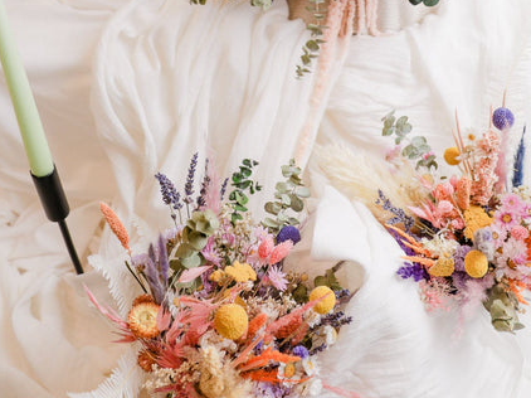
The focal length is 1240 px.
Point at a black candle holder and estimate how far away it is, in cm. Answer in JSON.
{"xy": [57, 209], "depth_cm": 121.2}
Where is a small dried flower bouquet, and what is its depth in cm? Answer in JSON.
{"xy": [477, 218], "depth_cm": 119.8}
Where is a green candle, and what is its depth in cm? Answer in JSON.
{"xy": [14, 74], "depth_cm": 112.1}
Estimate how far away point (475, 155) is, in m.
1.232
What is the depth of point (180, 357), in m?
1.121
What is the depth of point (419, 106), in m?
1.441
